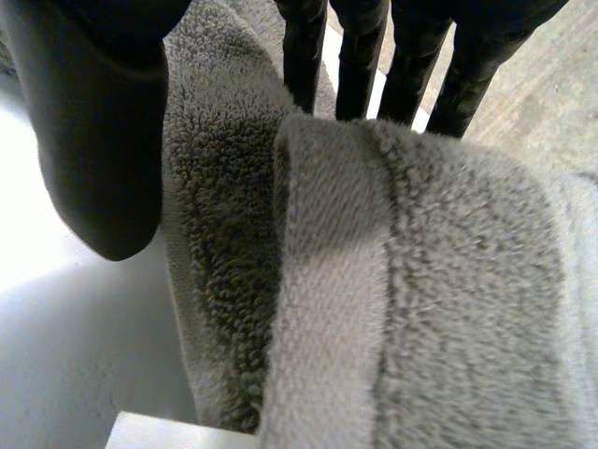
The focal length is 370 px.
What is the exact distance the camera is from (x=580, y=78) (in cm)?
52.7

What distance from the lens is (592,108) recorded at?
524mm

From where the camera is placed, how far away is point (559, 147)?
0.56m

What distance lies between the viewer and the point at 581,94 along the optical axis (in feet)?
1.74

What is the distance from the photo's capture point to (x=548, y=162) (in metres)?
0.57

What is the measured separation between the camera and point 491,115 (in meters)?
0.61

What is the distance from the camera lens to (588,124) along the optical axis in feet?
1.74

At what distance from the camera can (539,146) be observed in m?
0.57
